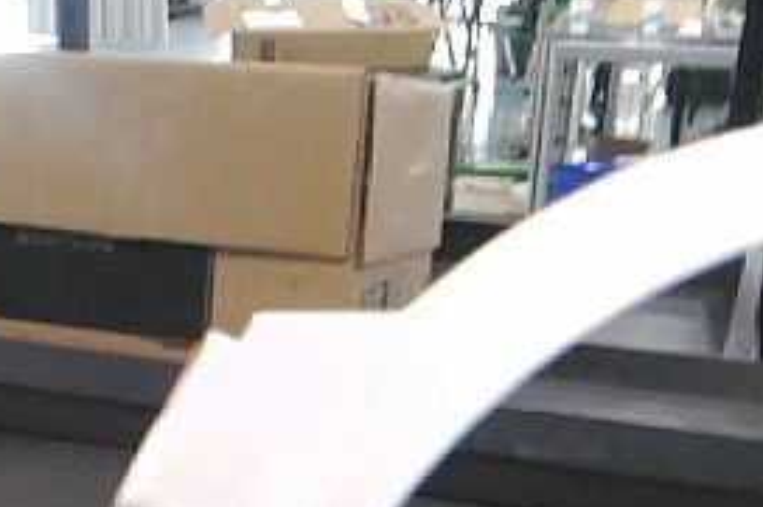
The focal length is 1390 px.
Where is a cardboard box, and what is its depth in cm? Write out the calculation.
Pixel: (122, 205)
Endpoints: (115, 349), (131, 60)
Size in the image = sqrt((131 - 115)**2 + (349 - 60)**2) = 289 px
Actual size ~ 21.0 cm
Depth = focal length * actual size / size in the image = 1390 * 21.0 / 289 = 101.0 cm
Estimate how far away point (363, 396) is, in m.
0.097
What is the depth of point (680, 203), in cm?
9.7
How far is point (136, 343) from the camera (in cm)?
103.3
